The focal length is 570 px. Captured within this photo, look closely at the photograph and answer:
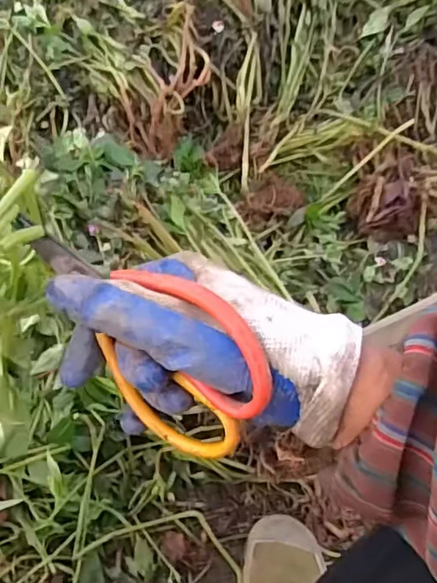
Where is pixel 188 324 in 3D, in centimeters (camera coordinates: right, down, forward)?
(-1.3, 1.5, 24.3)

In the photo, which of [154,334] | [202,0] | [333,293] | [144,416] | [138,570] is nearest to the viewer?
[154,334]

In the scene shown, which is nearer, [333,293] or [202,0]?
[333,293]

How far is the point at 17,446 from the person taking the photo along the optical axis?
39.9cm

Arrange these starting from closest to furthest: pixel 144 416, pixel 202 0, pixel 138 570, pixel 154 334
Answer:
1. pixel 154 334
2. pixel 144 416
3. pixel 138 570
4. pixel 202 0

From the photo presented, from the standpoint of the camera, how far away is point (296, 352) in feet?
0.79

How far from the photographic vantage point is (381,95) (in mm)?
997

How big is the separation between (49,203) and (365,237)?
45.8 centimetres

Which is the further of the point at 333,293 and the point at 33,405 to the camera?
the point at 333,293

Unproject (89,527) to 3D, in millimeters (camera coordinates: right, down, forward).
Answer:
(-142, 263, 592)

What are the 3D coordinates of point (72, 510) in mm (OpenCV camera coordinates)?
(-158, 238, 578)

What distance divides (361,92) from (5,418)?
32.86 inches

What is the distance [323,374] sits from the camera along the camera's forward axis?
24.1cm

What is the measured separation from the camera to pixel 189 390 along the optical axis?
266 mm

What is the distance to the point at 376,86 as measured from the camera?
1005mm

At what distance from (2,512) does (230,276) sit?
0.43 metres

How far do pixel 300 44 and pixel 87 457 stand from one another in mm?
716

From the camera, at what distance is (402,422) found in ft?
0.74

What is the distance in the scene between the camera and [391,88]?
1004 mm

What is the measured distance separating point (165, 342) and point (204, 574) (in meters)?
0.48

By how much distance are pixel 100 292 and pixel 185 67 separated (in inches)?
28.17

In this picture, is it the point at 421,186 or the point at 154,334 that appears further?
the point at 421,186

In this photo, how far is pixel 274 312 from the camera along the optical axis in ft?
0.82
